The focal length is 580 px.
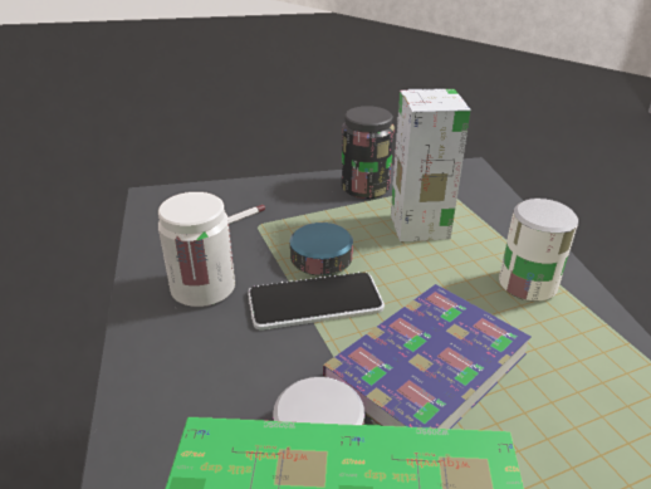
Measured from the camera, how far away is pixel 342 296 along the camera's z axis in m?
0.72

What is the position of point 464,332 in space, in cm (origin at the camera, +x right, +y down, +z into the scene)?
(15.3, 9.7, 63.5)

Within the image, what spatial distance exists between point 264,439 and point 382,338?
29.5 cm

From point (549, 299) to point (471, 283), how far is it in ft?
0.32

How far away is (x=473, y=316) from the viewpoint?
658mm

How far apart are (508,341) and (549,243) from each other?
13.0 cm

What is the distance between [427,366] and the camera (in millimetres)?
593

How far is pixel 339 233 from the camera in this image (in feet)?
2.58

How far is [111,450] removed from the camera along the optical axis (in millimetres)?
543

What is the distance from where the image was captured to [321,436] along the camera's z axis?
35.1 cm

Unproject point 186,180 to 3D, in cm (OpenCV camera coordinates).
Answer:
(-57.5, -26.5, 242.7)

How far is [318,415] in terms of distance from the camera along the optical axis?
0.53 metres

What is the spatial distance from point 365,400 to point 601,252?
1.71m

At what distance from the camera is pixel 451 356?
1.985ft

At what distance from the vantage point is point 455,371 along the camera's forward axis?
587 millimetres

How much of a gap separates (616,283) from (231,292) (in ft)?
5.07

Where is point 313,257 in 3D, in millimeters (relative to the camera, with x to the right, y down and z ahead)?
(-15, 16, 745)

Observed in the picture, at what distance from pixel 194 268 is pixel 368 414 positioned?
0.26 metres
